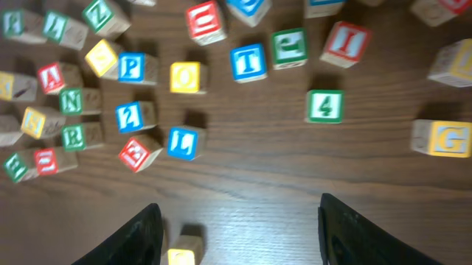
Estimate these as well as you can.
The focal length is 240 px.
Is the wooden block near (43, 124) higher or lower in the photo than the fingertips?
The wooden block near (43, 124) is higher in the photo.

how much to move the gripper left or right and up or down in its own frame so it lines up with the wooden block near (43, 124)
Move the gripper 231 mm left and 39 mm down.

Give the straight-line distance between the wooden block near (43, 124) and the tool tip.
About 301 mm from the wooden block near (43, 124).

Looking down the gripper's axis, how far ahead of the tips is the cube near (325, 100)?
Around 141 mm forward.

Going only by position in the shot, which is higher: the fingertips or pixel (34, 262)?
In the shot, the fingertips appear higher than pixel (34, 262).

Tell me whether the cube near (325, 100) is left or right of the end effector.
Easy: right.

